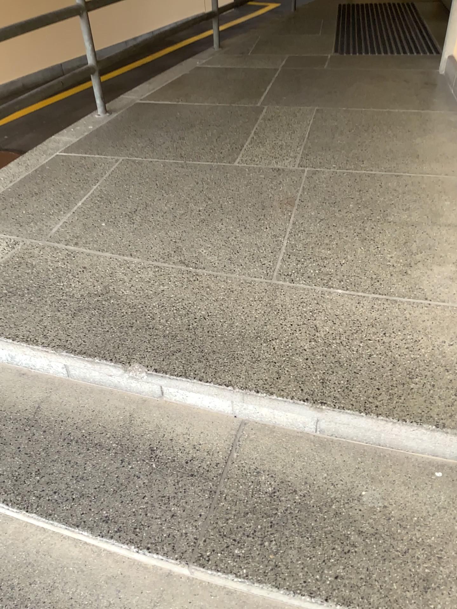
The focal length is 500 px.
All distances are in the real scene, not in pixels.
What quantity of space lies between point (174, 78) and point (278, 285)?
2191mm

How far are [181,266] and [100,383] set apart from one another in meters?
0.40

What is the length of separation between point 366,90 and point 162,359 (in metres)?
2.13

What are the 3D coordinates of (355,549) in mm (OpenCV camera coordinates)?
(242, 468, 968)

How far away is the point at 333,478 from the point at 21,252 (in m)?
1.15

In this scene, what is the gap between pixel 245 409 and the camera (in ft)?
3.91

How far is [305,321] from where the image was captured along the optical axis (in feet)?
4.13

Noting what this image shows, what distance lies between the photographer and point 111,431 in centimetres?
121

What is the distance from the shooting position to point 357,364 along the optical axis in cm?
114

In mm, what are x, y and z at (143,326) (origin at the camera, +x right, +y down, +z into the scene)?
(-217, 55, 1280)

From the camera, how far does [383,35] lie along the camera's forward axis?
11.8 feet

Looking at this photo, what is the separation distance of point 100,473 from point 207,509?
257mm

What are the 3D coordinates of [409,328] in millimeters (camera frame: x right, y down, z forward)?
(439, 58, 1220)

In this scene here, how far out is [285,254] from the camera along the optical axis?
1496 millimetres

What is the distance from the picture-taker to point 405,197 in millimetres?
1725

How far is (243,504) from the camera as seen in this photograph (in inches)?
41.4

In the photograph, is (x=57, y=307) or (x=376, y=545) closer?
(x=376, y=545)

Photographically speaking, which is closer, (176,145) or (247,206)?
(247,206)

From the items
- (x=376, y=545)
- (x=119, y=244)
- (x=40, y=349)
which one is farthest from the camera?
(x=119, y=244)

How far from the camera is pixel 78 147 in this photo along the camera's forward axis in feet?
7.26

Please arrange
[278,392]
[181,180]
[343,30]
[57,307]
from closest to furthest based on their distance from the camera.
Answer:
[278,392], [57,307], [181,180], [343,30]

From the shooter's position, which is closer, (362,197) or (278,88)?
(362,197)

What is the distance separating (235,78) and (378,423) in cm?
247
